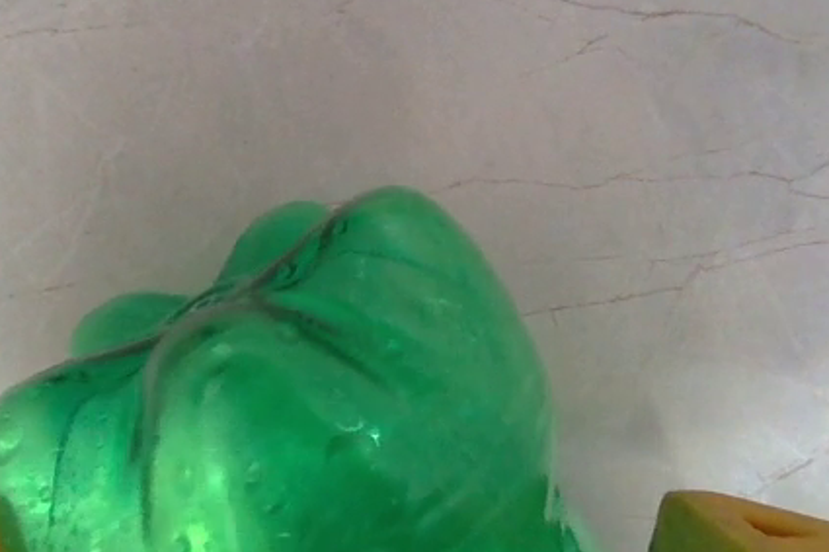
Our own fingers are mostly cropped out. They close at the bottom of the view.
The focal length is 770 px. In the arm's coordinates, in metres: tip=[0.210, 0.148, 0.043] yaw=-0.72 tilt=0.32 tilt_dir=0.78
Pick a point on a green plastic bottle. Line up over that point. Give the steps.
Green plastic bottle: at (311, 443)
Spot straight below the gripper: (332, 539)
Error right in the image ≈ -0.002 m
Error up in the image ≈ 0.020 m
Image right, in the arm's axes = (cos(yaw), sin(yaw)) = (cos(-0.72), sin(-0.72)) = (0.752, -0.659)
Image up, in the arm's axes = (-sin(yaw), cos(yaw)) = (0.659, 0.752)
Move = error right × image right + error up × image up = -0.002 × (0.752, -0.659) + 0.020 × (0.659, 0.752) = (0.012, 0.016) m
New position = tip + move = (0.210, 0.148) + (0.012, 0.016) = (0.222, 0.164) m
Length of the move = √(0.012² + 0.016²) = 0.02000 m
Lined up before the move (within 0.02 m)? 0.02000 ≥ 0.02, so no
